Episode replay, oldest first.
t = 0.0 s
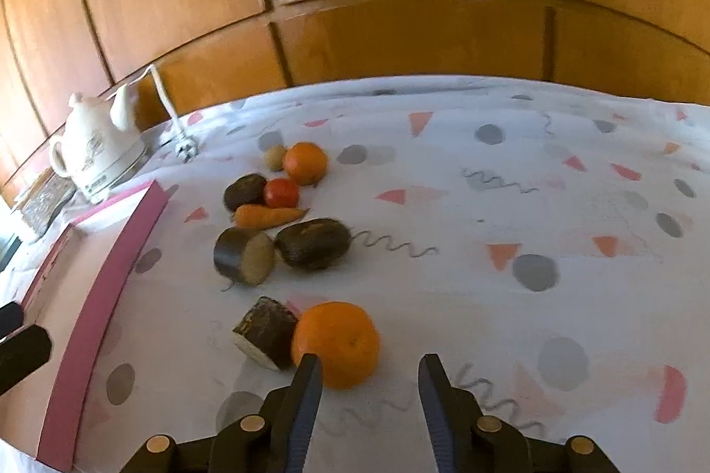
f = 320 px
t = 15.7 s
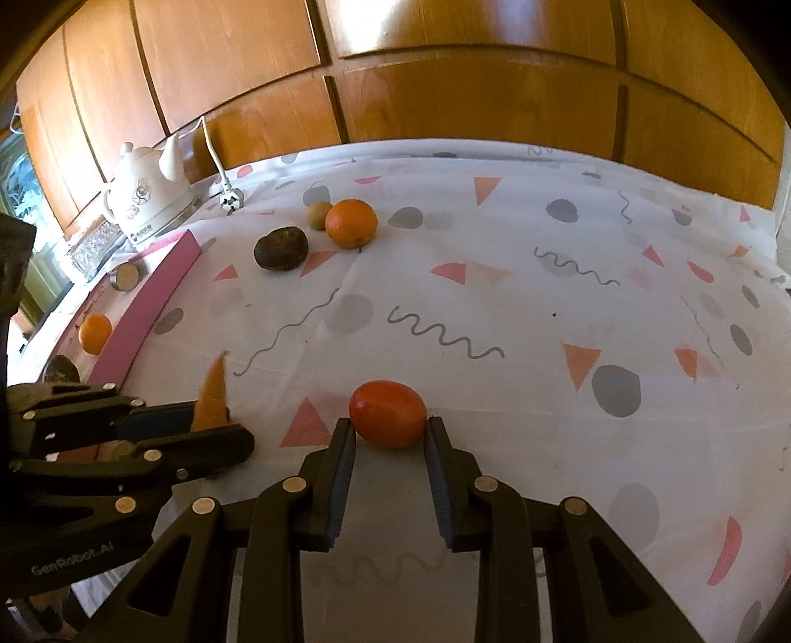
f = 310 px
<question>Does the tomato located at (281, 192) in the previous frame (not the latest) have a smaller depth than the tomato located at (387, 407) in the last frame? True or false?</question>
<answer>false</answer>
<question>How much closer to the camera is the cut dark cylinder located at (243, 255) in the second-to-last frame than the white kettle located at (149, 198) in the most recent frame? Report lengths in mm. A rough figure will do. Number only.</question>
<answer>140</answer>
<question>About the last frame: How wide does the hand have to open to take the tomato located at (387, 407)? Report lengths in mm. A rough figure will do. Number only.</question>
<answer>30</answer>
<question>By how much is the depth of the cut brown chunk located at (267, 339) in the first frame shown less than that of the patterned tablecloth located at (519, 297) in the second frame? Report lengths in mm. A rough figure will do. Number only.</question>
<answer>24</answer>
